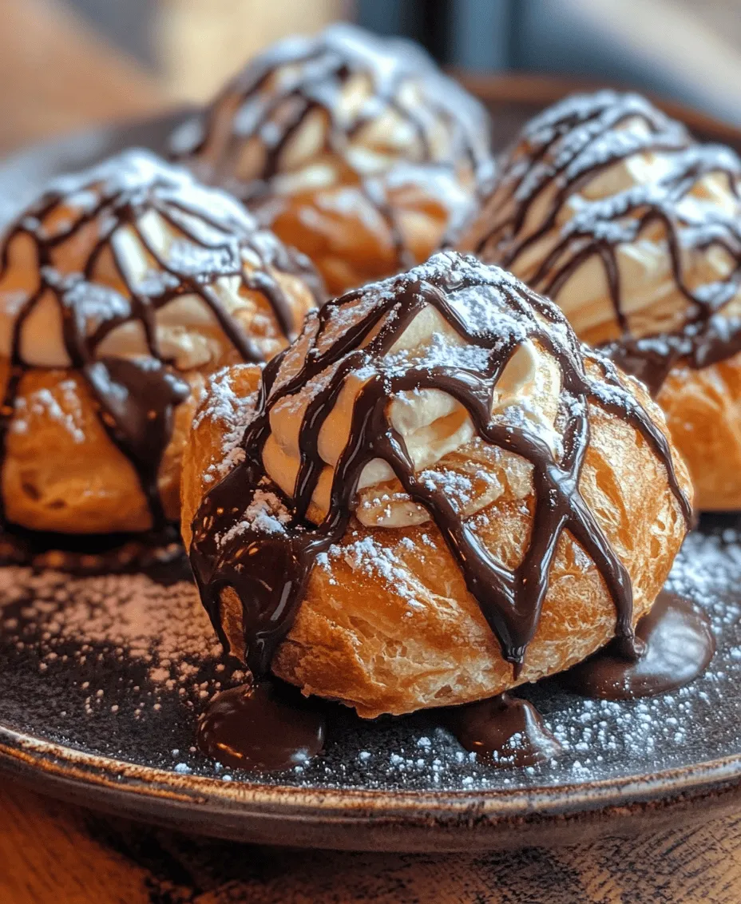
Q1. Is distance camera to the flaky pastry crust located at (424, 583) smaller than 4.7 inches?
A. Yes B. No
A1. B

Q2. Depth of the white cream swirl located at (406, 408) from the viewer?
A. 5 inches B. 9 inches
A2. B

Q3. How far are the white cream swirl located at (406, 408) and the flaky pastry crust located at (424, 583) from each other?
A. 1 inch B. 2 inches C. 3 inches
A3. A

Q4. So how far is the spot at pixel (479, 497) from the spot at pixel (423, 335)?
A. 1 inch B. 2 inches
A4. A

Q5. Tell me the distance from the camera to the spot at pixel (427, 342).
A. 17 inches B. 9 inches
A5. B

